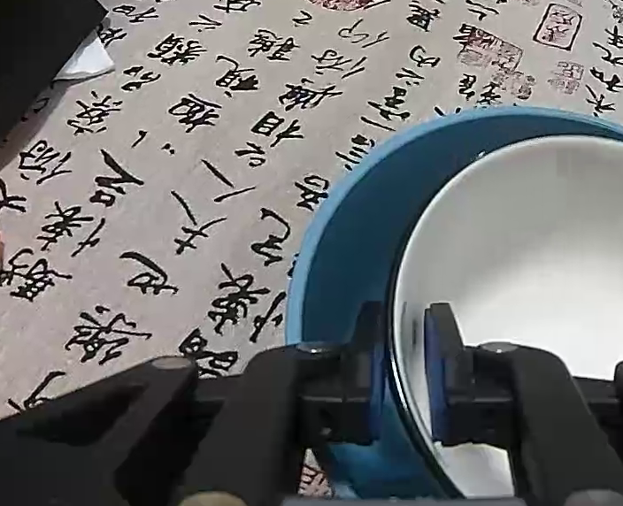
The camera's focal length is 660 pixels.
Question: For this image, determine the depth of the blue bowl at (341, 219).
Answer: 6.9 inches

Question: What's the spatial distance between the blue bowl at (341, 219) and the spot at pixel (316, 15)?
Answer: 8.0 inches

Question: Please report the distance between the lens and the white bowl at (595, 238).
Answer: 7.1 inches

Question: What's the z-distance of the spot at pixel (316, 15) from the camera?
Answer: 13.4 inches

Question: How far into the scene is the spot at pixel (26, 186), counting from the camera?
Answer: 10.0 inches

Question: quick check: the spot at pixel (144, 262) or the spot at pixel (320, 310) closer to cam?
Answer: the spot at pixel (320, 310)

